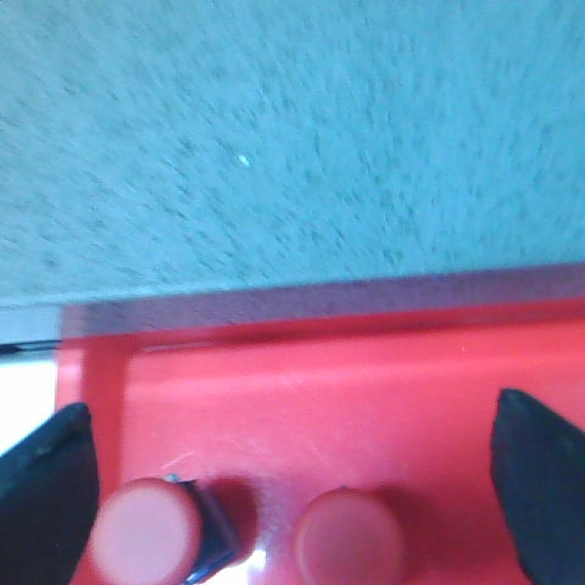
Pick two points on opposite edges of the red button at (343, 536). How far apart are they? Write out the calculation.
Physical size ≈ 3.4 cm
Endpoints: (295, 536), (402, 536)
Size in the image = 402 - 295 = 107 px
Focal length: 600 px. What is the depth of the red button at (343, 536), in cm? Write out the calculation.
Distance = focal length * physical size / size in the image = 600 * 3.4 / 107 = 19.1 cm
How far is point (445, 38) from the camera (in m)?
0.238
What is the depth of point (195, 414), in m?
0.287
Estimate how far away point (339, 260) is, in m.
0.209
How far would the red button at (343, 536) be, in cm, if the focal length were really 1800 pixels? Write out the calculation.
Distance = focal length * physical size / size in the image = 1800 * 3.4 / 107 = 57.2 cm
